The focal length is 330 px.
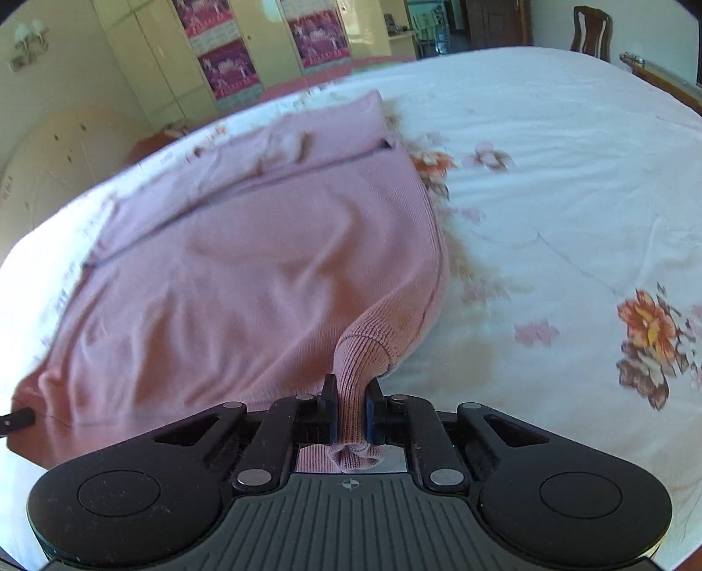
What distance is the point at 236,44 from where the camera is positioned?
182.6 centimetres

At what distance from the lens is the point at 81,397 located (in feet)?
0.778

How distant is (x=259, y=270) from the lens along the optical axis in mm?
271

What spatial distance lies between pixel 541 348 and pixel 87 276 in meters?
0.565

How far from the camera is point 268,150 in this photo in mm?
411

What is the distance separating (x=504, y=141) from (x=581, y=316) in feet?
0.784

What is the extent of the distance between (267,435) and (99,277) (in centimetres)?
45.7

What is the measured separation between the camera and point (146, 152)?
4.940 feet

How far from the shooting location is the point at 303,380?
17.6 cm

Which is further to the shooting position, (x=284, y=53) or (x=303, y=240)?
(x=284, y=53)

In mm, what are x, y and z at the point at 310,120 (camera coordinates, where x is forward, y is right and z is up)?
(461, -66, 291)

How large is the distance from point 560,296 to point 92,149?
221.7 centimetres

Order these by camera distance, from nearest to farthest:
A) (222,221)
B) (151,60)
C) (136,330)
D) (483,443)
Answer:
(483,443) → (136,330) → (222,221) → (151,60)

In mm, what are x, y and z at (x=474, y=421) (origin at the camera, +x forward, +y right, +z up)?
(78, 32, -31)

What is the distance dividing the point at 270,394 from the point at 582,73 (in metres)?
0.771

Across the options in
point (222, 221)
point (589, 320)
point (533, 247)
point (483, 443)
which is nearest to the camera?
point (483, 443)

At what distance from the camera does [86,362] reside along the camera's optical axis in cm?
26.7

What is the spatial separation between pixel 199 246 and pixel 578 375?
35.4cm

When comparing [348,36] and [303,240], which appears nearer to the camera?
[303,240]

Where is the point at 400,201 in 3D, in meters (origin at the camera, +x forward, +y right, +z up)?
(0.280, 0.043, 0.090)

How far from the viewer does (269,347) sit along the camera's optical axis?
21.9cm

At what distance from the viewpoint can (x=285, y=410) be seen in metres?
0.085

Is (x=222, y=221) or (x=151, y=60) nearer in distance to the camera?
(x=222, y=221)
